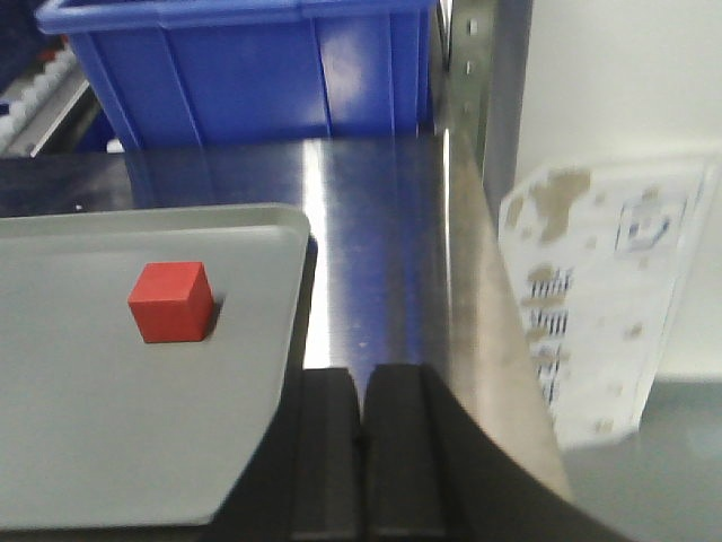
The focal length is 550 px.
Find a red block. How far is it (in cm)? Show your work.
Position in the image: (170, 300)
Edges: (129, 303), (213, 300)
Size in pixels = sqrt((213 - 129)^2 + (303 - 300)^2) = 84 px
True size: about 5.2 cm
Distance from the camera = focal length * true size / size in pixels = 550 * 5.2 / 84 = 34.0 cm
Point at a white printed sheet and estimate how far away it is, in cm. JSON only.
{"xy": [609, 294], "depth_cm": 91.8}
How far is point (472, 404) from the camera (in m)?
0.284
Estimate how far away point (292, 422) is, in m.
0.092
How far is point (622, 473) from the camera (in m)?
1.116
